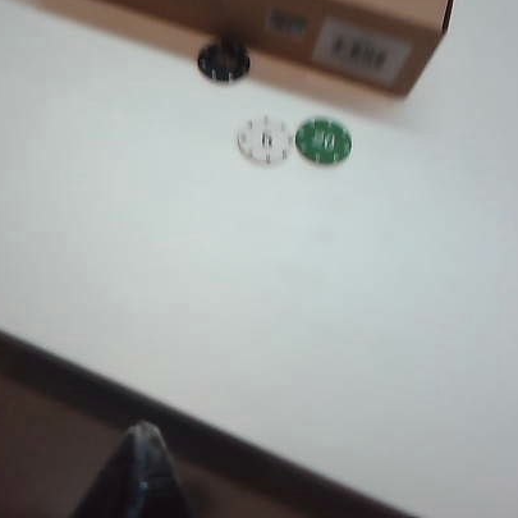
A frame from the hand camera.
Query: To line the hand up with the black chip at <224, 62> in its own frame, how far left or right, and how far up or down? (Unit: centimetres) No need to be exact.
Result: Move the gripper 2 centimeters to the right and 5 centimeters down.
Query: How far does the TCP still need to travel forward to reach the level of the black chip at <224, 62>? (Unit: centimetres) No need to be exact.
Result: Roughly 36 centimeters ahead of the tips.
